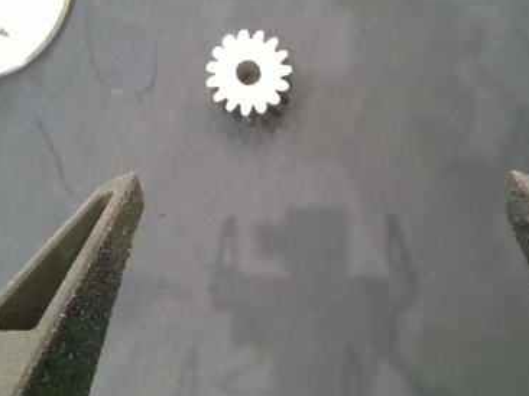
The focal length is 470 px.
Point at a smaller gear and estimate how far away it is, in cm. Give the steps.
Pixel: (249, 70)
Opposite edges: (214, 60), (290, 87)
Span in pixels = sqrt((290 - 214)^2 + (87 - 60)^2) = 81 px
Real span: about 4.8 cm
Distance = focal length * real span / span in pixels = 470 * 4.8 / 81 = 27.9 cm
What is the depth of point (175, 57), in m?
0.31
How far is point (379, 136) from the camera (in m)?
0.30
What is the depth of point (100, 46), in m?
0.31
